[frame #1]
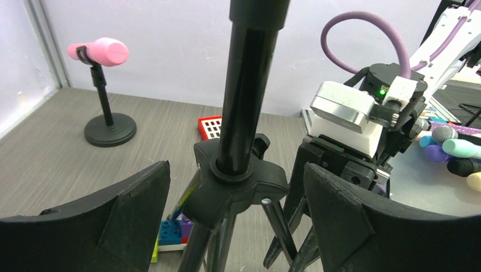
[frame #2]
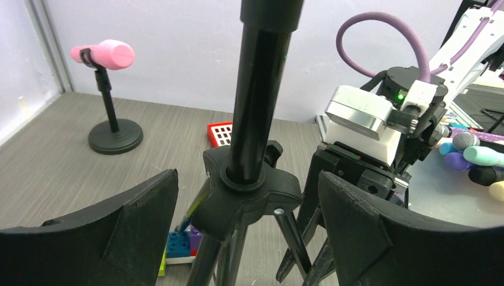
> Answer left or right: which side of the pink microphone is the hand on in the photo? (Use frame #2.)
Right.
